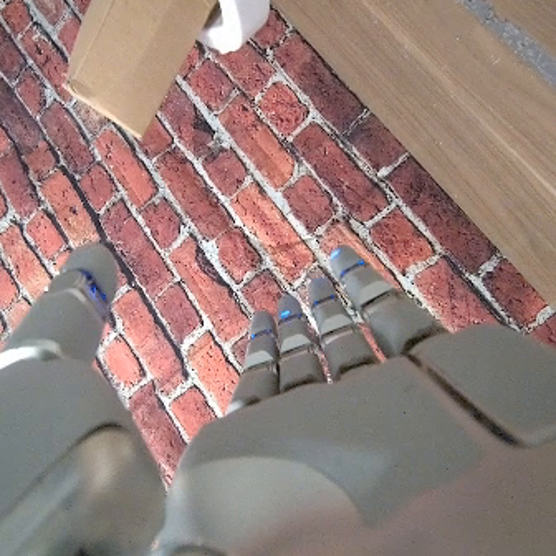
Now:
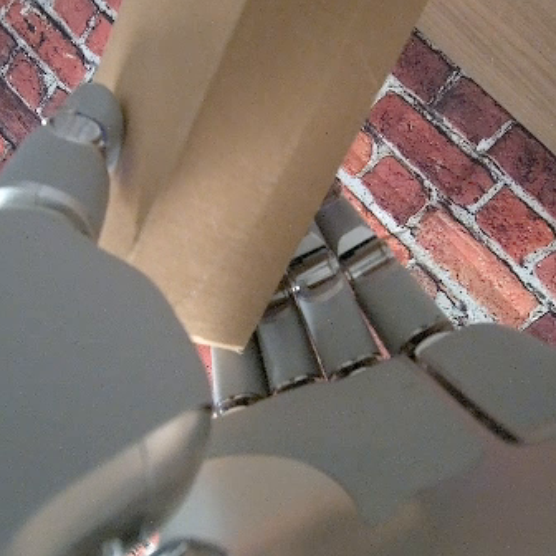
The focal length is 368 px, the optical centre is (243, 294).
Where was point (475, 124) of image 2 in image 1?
[378, 154]
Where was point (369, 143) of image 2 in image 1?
[292, 163]
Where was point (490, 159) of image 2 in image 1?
[387, 184]
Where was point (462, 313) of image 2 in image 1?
hidden
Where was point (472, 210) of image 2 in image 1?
[367, 226]
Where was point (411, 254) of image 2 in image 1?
[315, 258]
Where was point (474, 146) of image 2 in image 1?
[375, 172]
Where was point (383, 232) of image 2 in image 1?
[295, 238]
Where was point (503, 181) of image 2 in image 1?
[396, 203]
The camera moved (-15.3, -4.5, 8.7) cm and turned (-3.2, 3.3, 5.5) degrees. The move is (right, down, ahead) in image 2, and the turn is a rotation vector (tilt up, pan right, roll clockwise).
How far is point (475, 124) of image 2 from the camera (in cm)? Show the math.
Match in image 1: (378, 154)
Lens distortion: small, but non-square pixels can throw off triangulation
Depth ≈ 49.2 cm
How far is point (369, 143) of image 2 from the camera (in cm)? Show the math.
Match in image 1: (292, 163)
Lens distortion: small, but non-square pixels can throw off triangulation
Depth ≈ 52.3 cm
